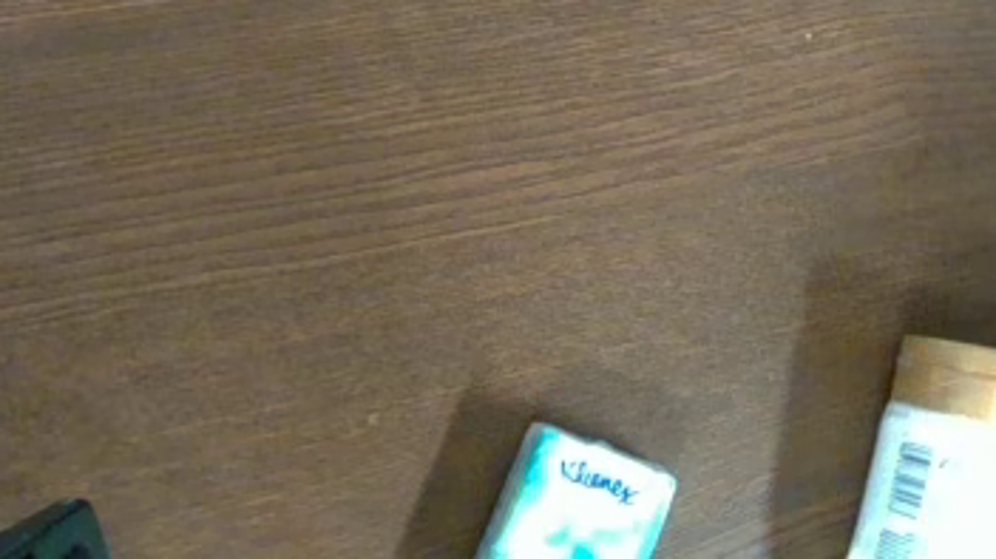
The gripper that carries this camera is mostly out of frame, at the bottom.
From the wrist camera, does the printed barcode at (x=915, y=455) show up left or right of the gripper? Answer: Right.
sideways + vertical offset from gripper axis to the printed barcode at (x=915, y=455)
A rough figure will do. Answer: Right 0.13 m, down 0.15 m.
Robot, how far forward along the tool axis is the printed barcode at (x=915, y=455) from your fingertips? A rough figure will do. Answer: Roughly 0.19 m.
